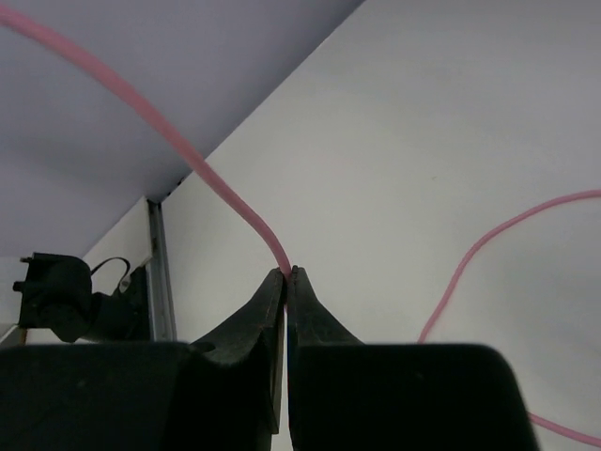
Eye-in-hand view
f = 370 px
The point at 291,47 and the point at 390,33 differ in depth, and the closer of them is the point at 390,33.
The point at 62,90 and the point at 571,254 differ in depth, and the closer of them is the point at 571,254.
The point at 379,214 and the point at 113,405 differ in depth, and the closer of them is the point at 113,405.
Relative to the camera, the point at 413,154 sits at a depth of 360 millimeters.
